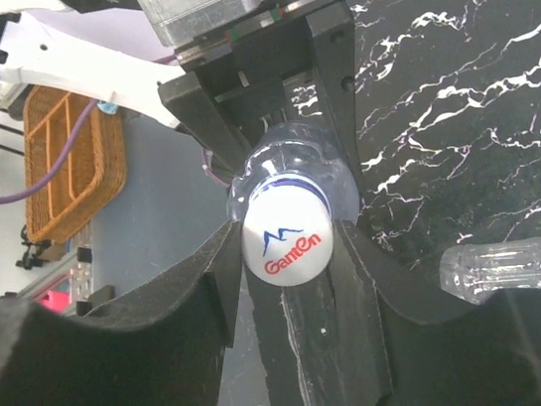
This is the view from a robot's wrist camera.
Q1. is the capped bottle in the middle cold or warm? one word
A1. Unknown

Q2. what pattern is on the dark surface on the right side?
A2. white marble-like veins

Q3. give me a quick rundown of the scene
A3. A clear bottle with a white cap is in the middle, with dark gripper fingers in the foreground and another black gripper on a white arm above it. A second clear plastic bottle lies on the black marble-look surface to the right. There's an orange-brown basket on the left.

